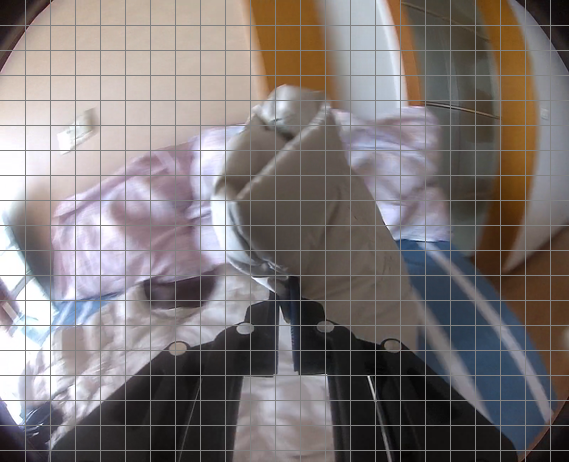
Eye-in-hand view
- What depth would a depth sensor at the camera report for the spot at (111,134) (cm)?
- 42.0 centimeters
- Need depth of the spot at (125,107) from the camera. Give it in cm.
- 39.2 centimeters
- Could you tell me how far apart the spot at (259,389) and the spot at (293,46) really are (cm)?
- 62.3 centimeters
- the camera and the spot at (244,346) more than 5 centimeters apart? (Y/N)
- Y
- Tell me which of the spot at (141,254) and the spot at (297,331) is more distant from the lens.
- The spot at (141,254)
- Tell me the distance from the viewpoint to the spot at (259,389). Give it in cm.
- 21.2 centimeters
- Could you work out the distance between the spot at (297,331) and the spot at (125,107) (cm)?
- 64.6 centimeters
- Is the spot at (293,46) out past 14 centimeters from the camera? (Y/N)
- Y
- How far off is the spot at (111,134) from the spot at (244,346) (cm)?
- 66.4 centimeters
